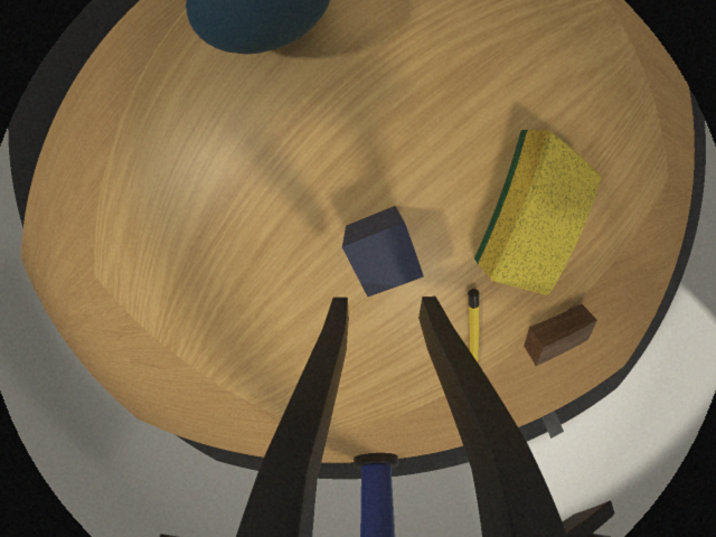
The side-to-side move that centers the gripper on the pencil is 7.4 cm to the right.
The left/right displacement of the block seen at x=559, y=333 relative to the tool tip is 17.7 cm to the right.
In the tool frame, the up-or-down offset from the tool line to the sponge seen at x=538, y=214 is 4.7 cm up.
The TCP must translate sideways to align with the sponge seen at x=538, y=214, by 8.7 cm to the right.
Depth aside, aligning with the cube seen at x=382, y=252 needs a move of 0.2 cm to the left and 2.3 cm up.
